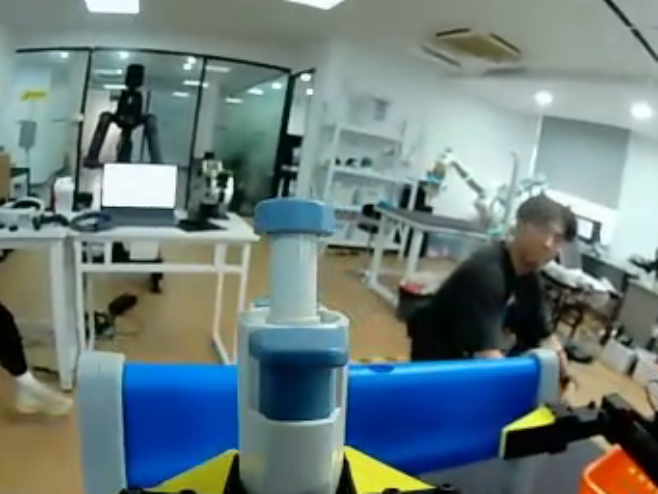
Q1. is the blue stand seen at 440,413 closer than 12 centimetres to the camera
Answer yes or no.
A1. No

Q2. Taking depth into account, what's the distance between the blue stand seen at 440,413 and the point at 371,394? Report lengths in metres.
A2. 0.050

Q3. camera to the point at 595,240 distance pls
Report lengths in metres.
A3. 4.641

